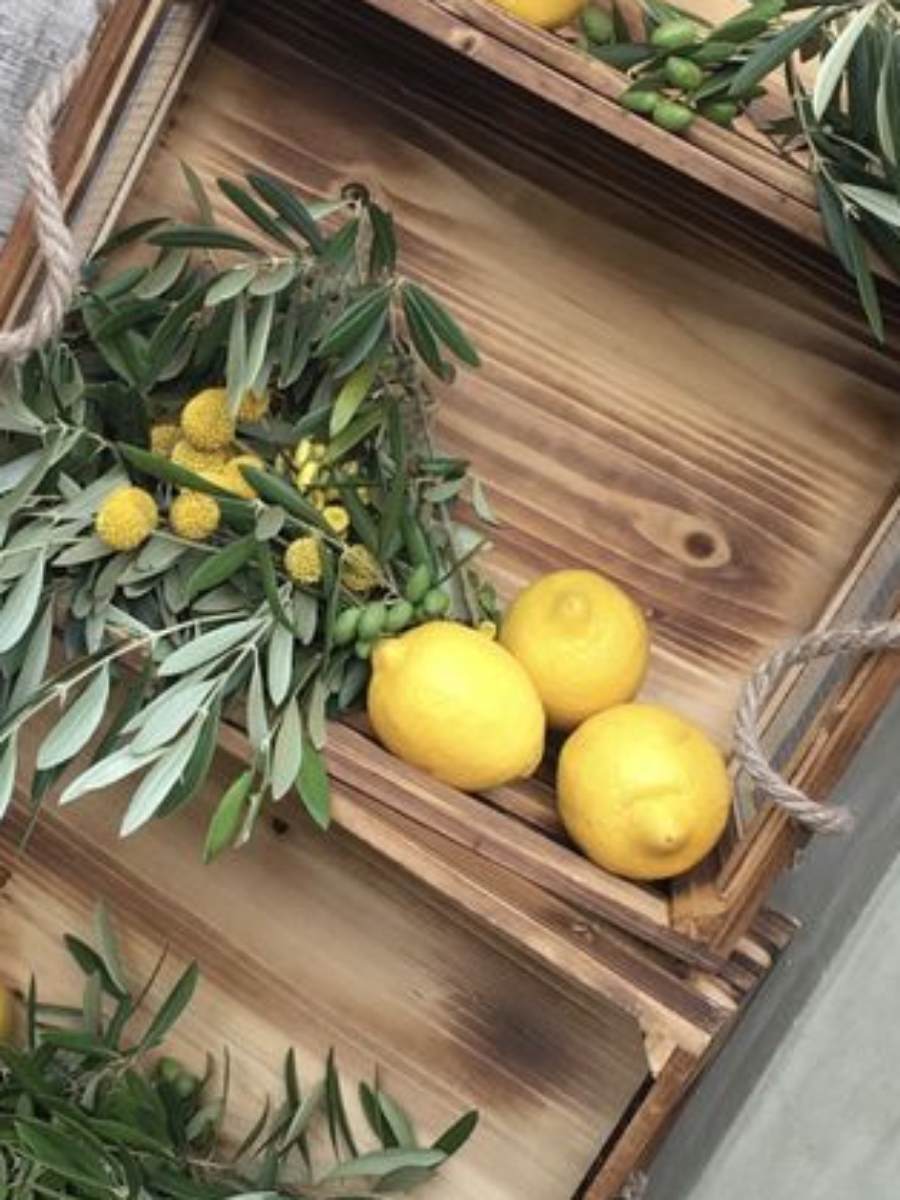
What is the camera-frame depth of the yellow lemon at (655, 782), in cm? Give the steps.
Edges: (642, 702), (642, 885)
True span across the view: about 10.4 cm
Span in pixels = 885 - 702 = 183 px
Focal length: about 2140 px
Depth = focal length * true span / span in pixels = 2140 * 10.4 / 183 = 121.6 cm
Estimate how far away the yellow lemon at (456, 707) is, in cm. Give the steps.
Edges: (365, 709), (544, 710)
True span across the view: about 10.3 cm
Span in pixels = sqrt((544 - 365)^2 + (710 - 709)^2) = 179 px
Depth = focal length * true span / span in pixels = 2140 * 10.3 / 179 = 123.1 cm
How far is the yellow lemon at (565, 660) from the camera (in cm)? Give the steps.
Edges: (541, 576), (619, 705)
True span across the view: about 9.0 cm
Span in pixels = sqrt((619 - 541)^2 + (705 - 576)^2) = 151 px
Depth = focal length * true span / span in pixels = 2140 * 9.0 / 151 = 127.5 cm
